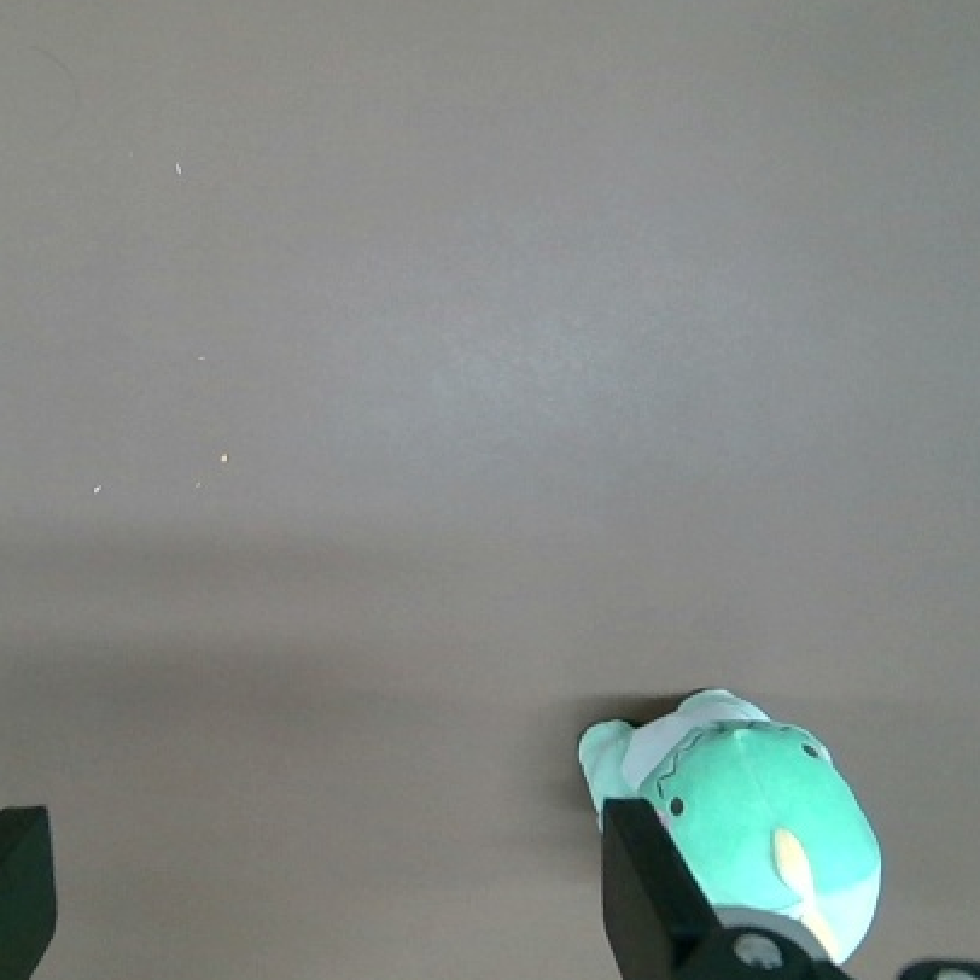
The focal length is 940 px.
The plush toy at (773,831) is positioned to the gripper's right.
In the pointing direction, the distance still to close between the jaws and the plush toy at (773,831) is 221 millimeters.
